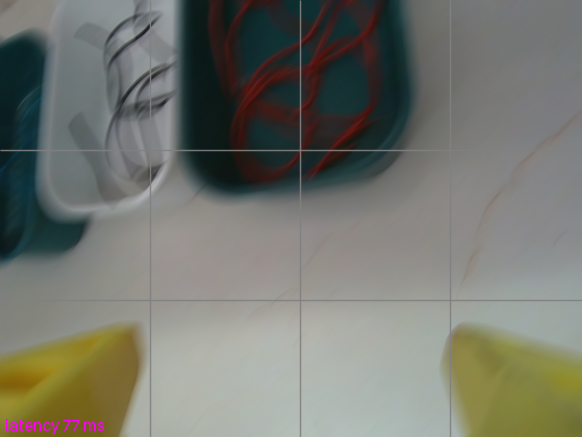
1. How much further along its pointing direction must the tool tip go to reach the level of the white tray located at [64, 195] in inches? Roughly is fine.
9in.
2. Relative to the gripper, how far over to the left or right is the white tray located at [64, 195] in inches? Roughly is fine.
9in left.
